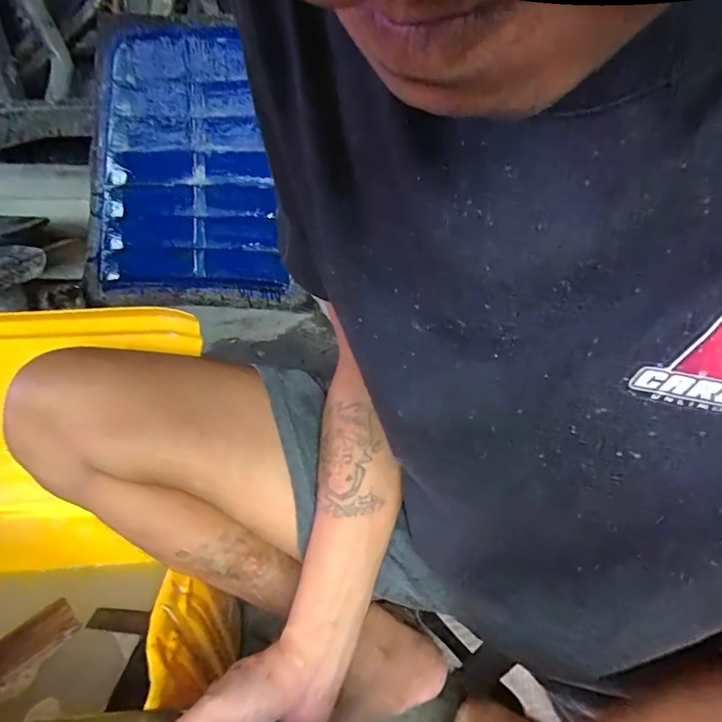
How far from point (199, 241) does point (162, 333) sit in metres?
0.967

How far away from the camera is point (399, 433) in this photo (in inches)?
10.41

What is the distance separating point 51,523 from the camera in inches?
21.47

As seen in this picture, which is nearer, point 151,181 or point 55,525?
point 55,525

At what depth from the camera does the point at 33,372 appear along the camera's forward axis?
378 mm

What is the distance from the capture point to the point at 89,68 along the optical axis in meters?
1.522

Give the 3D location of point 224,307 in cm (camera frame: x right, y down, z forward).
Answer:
(-40.1, -15.8, 137.2)

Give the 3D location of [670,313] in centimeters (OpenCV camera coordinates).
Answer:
(9.9, -1.5, 15.0)

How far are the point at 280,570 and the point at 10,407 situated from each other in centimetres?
26.2

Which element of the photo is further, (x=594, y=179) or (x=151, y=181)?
(x=151, y=181)

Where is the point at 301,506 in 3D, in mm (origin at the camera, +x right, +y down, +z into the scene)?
(-50, 122, 394)

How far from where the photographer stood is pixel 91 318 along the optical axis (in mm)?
465

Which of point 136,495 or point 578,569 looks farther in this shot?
point 136,495

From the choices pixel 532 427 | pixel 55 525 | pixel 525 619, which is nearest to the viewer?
pixel 532 427

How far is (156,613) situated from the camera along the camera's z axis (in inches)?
15.89

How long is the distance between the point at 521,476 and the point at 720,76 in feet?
0.561

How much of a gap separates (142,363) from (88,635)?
324 mm

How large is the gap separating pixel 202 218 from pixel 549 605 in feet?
4.431

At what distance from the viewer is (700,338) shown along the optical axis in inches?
5.73

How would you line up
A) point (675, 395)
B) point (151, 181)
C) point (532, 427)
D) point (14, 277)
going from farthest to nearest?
point (151, 181)
point (14, 277)
point (532, 427)
point (675, 395)

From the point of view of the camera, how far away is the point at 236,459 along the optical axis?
1.273 feet

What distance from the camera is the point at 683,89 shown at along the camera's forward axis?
0.454 feet

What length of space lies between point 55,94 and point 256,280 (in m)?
0.838
